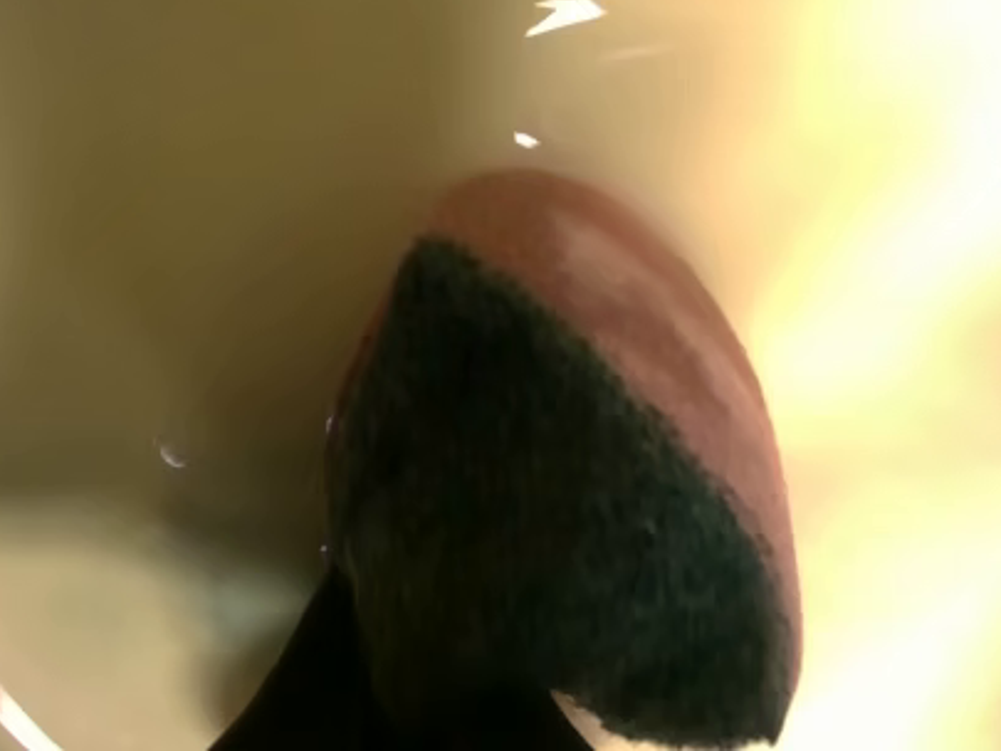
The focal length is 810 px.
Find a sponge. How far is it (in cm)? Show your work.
Location: (559, 529)
Edges: (562, 179), (562, 692)
Apparent size = 692 - 179 = 513 px
True size ≈ 4.9 cm
Depth = focal length * true size / apparent size = 810 * 4.9 / 513 = 7.7 cm
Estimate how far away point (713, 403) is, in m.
0.077
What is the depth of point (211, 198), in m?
0.081
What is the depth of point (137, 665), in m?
0.100
